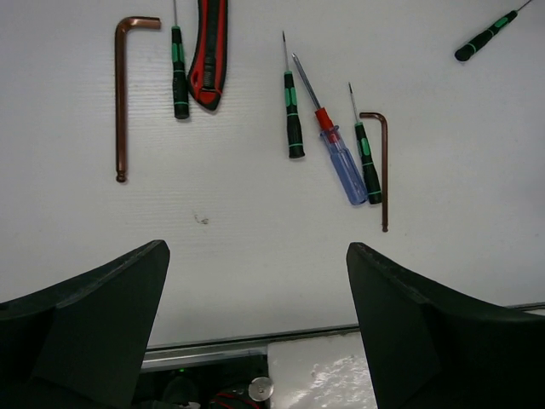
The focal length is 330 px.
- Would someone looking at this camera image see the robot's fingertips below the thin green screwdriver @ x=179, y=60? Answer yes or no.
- yes
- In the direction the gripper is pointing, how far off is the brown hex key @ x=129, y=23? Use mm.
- 292 mm
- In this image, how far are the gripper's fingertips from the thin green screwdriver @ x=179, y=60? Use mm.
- 286 mm
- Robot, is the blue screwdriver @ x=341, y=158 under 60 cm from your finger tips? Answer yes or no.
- yes
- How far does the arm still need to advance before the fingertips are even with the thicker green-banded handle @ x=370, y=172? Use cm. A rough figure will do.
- 20 cm
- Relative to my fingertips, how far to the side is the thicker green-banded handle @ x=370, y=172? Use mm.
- right by 123 mm
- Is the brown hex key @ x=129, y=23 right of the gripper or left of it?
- left
